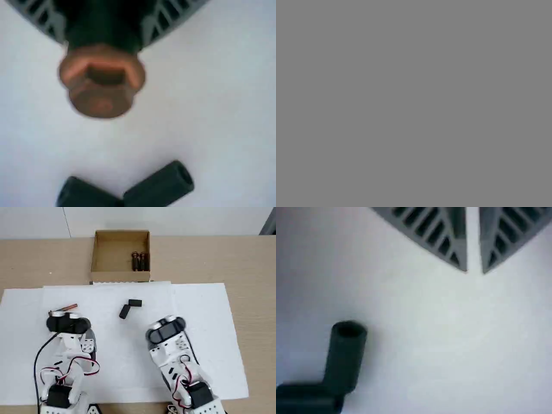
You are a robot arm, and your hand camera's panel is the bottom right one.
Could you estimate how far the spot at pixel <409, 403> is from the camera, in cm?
17.8 cm
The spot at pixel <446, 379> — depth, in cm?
19.0 cm
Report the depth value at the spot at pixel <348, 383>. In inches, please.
6.6 in
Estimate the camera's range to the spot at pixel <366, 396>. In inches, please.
7.1 in
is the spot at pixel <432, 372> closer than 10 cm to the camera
no
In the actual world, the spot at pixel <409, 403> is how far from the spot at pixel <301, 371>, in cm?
11.1 cm
